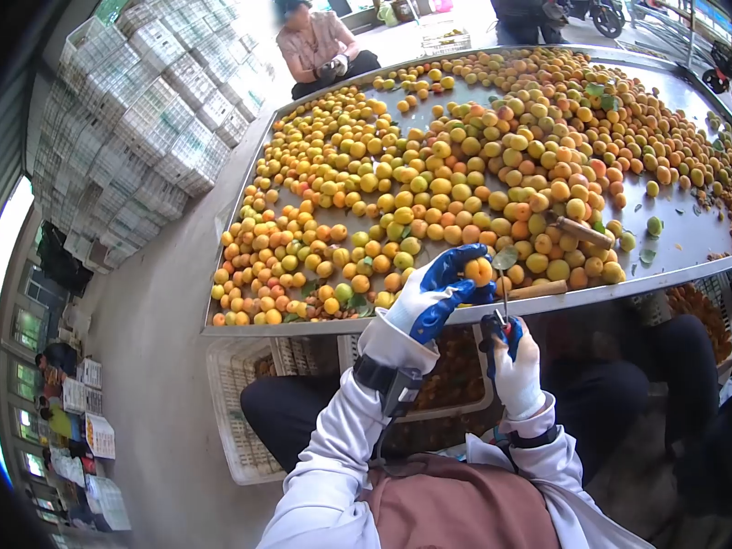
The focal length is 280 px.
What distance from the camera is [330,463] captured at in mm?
312

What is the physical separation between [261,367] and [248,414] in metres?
0.67

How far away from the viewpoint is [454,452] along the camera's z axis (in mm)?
497

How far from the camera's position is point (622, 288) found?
1.074 ft

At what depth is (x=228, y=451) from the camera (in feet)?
2.32

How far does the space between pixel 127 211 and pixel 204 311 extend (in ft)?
6.66

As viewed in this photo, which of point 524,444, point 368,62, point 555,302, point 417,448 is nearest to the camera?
point 524,444

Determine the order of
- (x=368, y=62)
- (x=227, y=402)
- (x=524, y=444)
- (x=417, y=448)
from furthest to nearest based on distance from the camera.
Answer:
(x=368, y=62) > (x=227, y=402) > (x=417, y=448) > (x=524, y=444)

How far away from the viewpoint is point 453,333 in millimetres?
732

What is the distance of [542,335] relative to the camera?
65.0 centimetres

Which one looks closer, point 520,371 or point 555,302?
point 520,371

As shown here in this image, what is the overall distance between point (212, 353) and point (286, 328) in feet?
1.79

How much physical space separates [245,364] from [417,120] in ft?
3.68

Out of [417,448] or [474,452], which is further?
[417,448]

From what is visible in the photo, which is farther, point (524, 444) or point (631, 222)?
point (631, 222)

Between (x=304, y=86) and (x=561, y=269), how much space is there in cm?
130.3

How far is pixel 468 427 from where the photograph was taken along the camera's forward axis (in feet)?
2.35

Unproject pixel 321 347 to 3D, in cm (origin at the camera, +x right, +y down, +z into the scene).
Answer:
(-16.9, 27.6, 102.9)

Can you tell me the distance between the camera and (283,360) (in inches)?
32.02

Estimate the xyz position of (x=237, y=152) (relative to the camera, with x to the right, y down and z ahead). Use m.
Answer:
(-1.074, -0.992, 1.986)

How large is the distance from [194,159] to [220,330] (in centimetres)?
173.2

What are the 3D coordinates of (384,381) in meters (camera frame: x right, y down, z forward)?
(0.022, 0.135, 0.336)

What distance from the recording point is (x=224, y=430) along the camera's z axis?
753 millimetres
